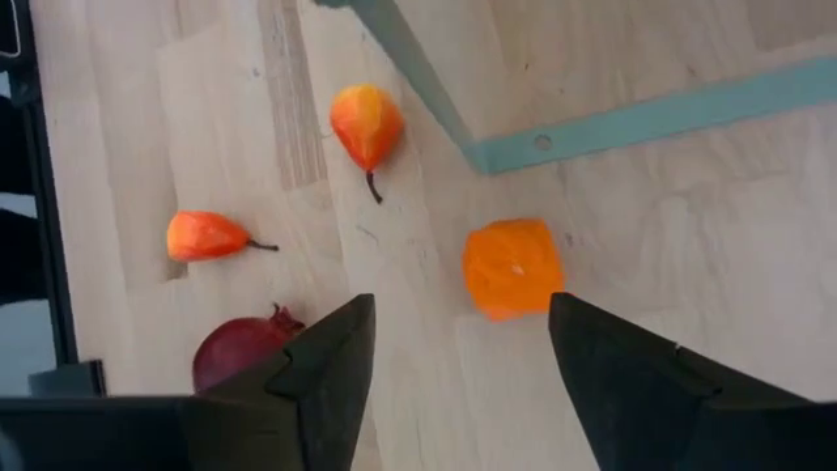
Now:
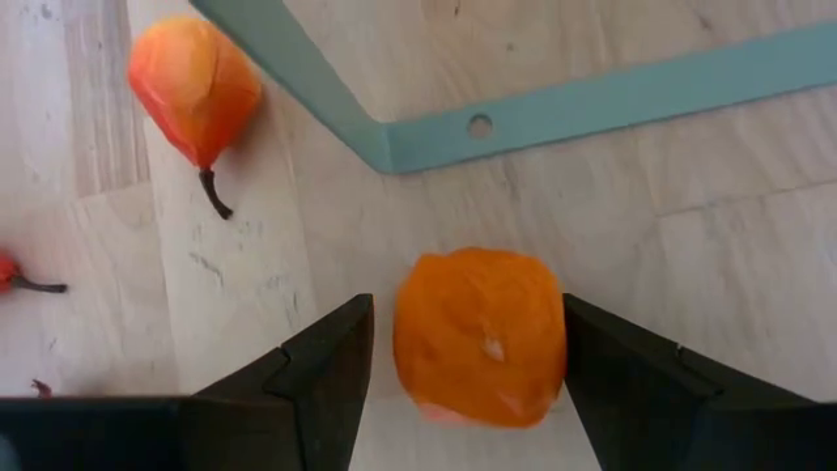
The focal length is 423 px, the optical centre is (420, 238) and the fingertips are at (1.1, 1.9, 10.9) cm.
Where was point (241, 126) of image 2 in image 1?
[391, 146]
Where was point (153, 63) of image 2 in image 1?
[347, 113]
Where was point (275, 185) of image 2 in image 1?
[409, 181]
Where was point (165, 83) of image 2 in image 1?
[353, 125]
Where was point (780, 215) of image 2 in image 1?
[736, 197]
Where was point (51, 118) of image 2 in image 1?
[262, 141]
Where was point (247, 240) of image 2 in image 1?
[392, 216]
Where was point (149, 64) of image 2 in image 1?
[344, 114]
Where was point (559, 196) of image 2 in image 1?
[594, 186]
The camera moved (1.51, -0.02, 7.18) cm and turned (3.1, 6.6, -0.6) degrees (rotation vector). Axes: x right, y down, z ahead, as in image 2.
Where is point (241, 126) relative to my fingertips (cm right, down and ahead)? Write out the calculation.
In image 1: (391, 146)
Lens distortion: small
Corrected for the turn = (391, 146) rotated by (-3.1, -6.6, 0.6) degrees = (343, 168)
Parallax in x = 343 - 241 = 102 px
Pixels from centre = 343 - 420 = -77 px
Depth = (focal length · move right - pixels from centre · move ahead) / parallax = (423 · 1.51 - (-77) · 7.18) / 102 = (638.73 - (-552.86)) / 102 = 1191.59 / 102 = 11.7 cm
Right of the camera = (x - centre x) · depth / focal length = (241 - 420) · 11.7 / 423 = -5.0 cm
Down from the camera = (y - centre y) · depth / focal length = (126 - 238) · 11.7 / 423 = -3.1 cm
Offset = (right, down, depth) - fingertips = (-5.0, -3.1, 11.7) - (1.1, 1.9, 10.9) = (-6.1, -5.0, 0.8) cm
Between the fingers? no
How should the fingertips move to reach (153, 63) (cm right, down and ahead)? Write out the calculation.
In image 1: (347, 113)
Lens distortion: small
Corrected for the turn = (347, 113) rotated by (-3.1, -6.6, 0.6) degrees = (298, 134)
Parallax in x = 298 - 153 = 145 px
Pixels from centre = 298 - 420 = -122 px
Depth = (focal length · move right - pixels from centre · move ahead) / parallax = (423 · 1.51 - (-122) · 7.18) / 145 = (638.73 - (-875.96)) / 145 = 1514.69 / 145 = 10.4 cm
Right of the camera = (x - centre x) · depth / focal length = (153 - 420) · 10.4 / 423 = -6.6 cm
Down from the camera = (y - centre y) · depth / focal length = (63 - 238) · 10.4 / 423 = -4.3 cm
Offset = (right, down, depth) - fingertips = (-6.6, -4.3, 10.4) - (1.1, 1.9, 10.9) = (-7.7, -6.2, -0.5) cm
Between the fingers? no
